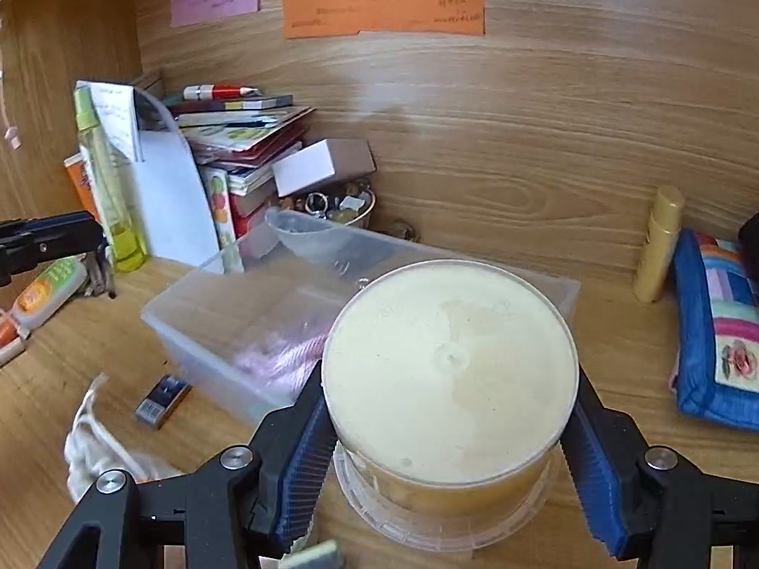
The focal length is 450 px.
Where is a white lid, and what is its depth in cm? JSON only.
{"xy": [450, 362], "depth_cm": 8.7}
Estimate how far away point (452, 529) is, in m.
0.099
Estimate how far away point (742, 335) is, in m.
0.244
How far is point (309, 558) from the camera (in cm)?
17.8
